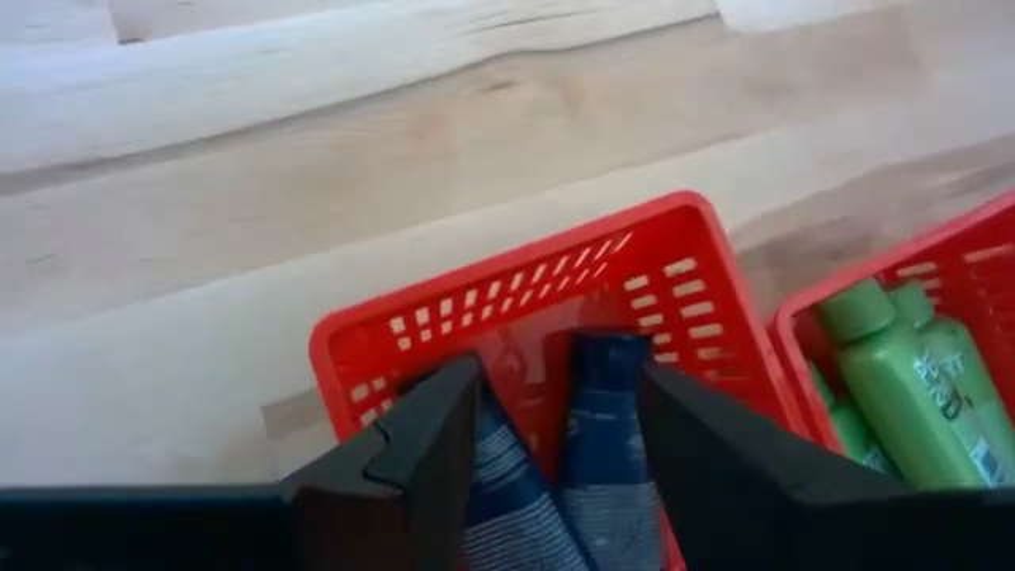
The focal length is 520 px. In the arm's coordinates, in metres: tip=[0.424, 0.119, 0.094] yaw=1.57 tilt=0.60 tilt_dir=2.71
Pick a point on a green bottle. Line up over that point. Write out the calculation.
Green bottle: at (914, 410)
Spot straight below the gripper: (478, 385)
Offset right in the image ≈ 0.131 m
Offset up in the image ≈ -0.009 m
Image right, in the arm's axes = (cos(yaw), sin(yaw)) = (cos(1.57), sin(1.57)) = (0.001, 1.000)
Image up, in the arm's axes = (-sin(yaw), cos(yaw)) = (-1.000, 0.001)
Move = offset right * image right + offset up * image up = 0.131 * (0.001, 1.000) + (-0.009) * (-1.000, 0.001) = (0.009, 0.131) m
Goal = tip + move = (0.424, 0.119) + (0.009, 0.131) = (0.433, 0.250) m
Length of the move = sqrt(0.009^2 + 0.131^2) = 0.131 m
Lined up before the move (within 0.02 m)? 0.131 >= 0.02, so no
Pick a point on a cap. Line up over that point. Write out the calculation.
Cap: at (854, 314)
Spot straight below the gripper: (478, 385)
Offset right in the image ≈ 0.121 m
Offset up in the image ≈ 0.023 m
Image right, in the arm's axes = (cos(yaw), sin(yaw)) = (cos(1.57), sin(1.57)) = (0.001, 1.000)
Image up, in the arm's axes = (-sin(yaw), cos(yaw)) = (-1.000, 0.001)
Move = offset right * image right + offset up * image up = 0.121 * (0.001, 1.000) + 0.023 * (-1.000, 0.001) = (-0.023, 0.121) m
Goal = tip + move = (0.424, 0.119) + (-0.023, 0.121) = (0.401, 0.240) m
Length of the move = sqrt((-0.023)^2 + 0.121^2) = 0.123 m
Lined up before the move (within 0.02 m)? 0.123 >= 0.02, so no
